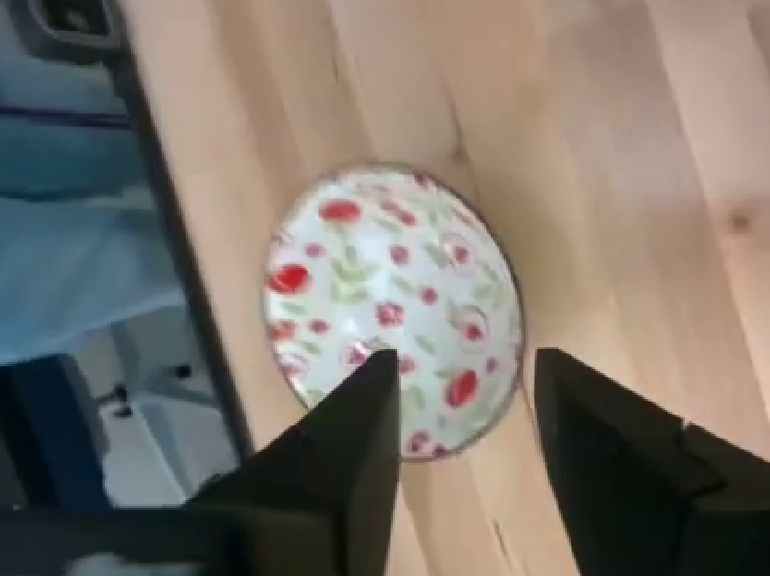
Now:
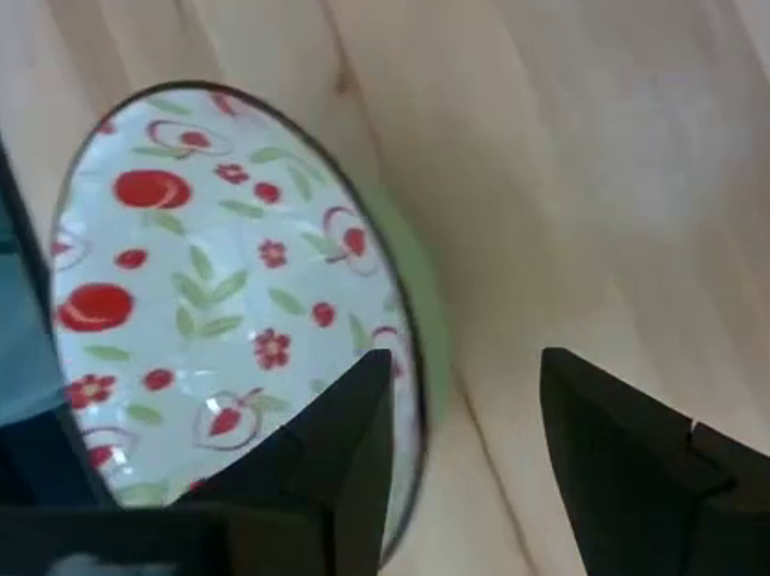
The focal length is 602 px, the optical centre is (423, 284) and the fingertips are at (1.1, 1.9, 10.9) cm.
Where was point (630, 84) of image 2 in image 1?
[633, 186]
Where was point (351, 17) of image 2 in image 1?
[470, 117]
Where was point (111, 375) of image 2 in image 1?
[295, 322]
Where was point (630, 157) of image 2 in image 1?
[628, 228]
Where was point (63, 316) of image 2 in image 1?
[271, 282]
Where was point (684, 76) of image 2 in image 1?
[661, 184]
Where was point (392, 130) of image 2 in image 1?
[489, 190]
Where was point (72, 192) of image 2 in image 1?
[296, 209]
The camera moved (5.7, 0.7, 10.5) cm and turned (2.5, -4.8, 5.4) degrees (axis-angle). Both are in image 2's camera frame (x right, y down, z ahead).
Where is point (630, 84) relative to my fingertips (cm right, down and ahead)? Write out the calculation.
Match in image 1: (633, 186)
Lens distortion: small
Corrected for the turn = (633, 186) rotated by (-2.5, 4.8, -5.4) degrees = (680, 188)
Parallax in y = 188 - 84 = 104 px
Pixels from centre = 188 - 284 = -96 px
Depth = (focal length * move down - pixels from centre * move ahead) / parallax = (602 * 0.7 - (-96) * 10.5) / 104 = (421.4 - (-1008)) / 104 = 1429.4 / 104 = 13.7 cm
Right of the camera = (x - centre x) * depth / focal length = (630 - 423) * 13.7 / 602 = 4.7 cm
Down from the camera = (y - centre y) * depth / focal length = (84 - 284) * 13.7 / 602 = -4.6 cm
Offset = (right, down, depth) - fingertips = (4.7, -4.6, 13.7) - (1.1, 1.9, 10.9) = (3.6, -6.5, 2.8) cm
Is that point where the fingertips would close? no
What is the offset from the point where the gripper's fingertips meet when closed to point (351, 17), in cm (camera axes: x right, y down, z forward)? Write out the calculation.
Match in image 1: (470, 117)
Lens distortion: small
Corrected for the turn = (470, 117) rotated by (-2.5, 4.8, -5.4) degrees = (506, 138)
Parallax in x = 506 - 351 = 155 px
Pixels from centre = 506 - 423 = 83 px
Depth = (focal length * move right - pixels from centre * move ahead) / parallax = (602 * 5.7 - 83 * 10.5) / 155 = (3431.4 - 871.5) / 155 = 2559.9 / 155 = 16.5 cm
Right of the camera = (x - centre x) * depth / focal length = (351 - 423) * 16.5 / 602 = -2.0 cm
Down from the camera = (y - centre y) * depth / focal length = (17 - 284) * 16.5 / 602 = -7.3 cm
Offset = (right, down, depth) - fingertips = (-2.0, -7.3, 16.5) - (1.1, 1.9, 10.9) = (-3.1, -9.2, 5.6) cm
Is that point where the fingertips would close? no
